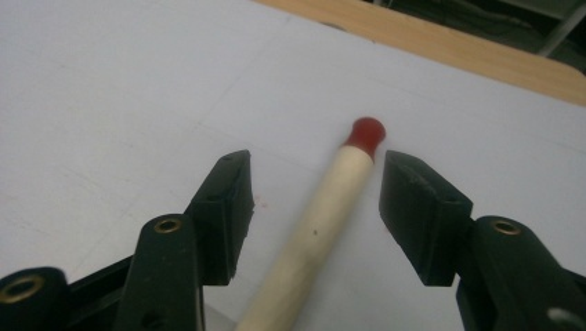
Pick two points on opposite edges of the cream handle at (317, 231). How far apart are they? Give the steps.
Real size ≈ 2.1 cm
Opposite edges: (298, 220), (334, 241)
Size in the image = √((334 − 298)² + (241 − 220)²) = 42 px
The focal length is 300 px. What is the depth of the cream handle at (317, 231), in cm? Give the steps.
Distance = focal length × real size ÷ size in the image = 300 × 2.1 ÷ 42 = 15.0 cm
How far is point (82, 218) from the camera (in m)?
0.160
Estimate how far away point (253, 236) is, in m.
0.162
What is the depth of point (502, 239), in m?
0.064
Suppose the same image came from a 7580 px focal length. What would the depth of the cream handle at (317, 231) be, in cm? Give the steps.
Distance = focal length × real size ÷ size in the image = 7580 × 2.1 ÷ 42 = 379.0 cm
